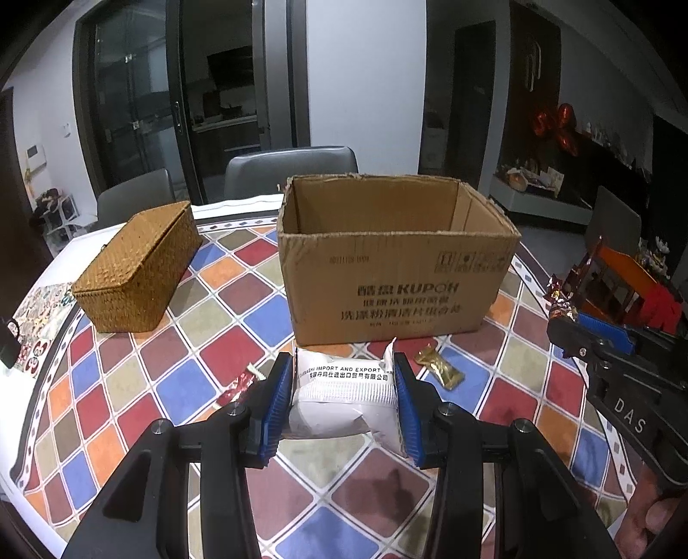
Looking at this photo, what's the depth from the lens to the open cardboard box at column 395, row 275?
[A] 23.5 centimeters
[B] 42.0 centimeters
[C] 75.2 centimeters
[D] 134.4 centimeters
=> [A]
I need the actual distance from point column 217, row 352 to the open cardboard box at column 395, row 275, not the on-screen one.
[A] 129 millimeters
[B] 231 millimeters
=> [B]
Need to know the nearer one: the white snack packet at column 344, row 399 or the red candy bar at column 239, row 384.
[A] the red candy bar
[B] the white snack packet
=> [B]
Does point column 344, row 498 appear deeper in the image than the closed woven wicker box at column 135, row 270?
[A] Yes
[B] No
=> [B]
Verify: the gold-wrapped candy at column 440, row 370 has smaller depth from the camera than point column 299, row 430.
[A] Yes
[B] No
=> [B]
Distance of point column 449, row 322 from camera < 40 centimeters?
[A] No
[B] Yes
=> [B]
